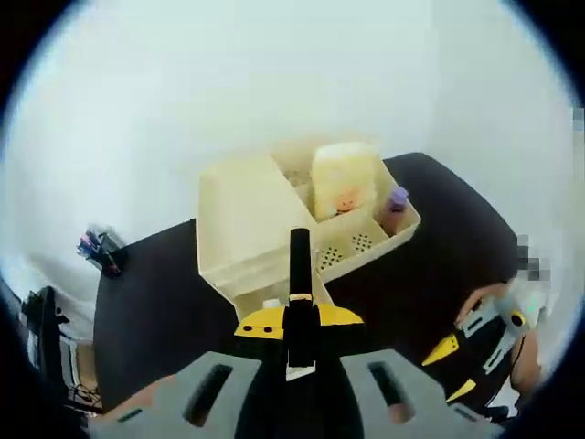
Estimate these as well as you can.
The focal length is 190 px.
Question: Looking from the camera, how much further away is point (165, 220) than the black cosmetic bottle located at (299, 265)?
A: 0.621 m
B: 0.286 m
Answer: B

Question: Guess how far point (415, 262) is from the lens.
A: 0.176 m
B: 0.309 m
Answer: B

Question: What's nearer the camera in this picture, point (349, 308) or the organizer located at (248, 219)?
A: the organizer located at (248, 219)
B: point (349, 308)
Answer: A

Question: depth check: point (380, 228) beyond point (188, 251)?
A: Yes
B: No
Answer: B

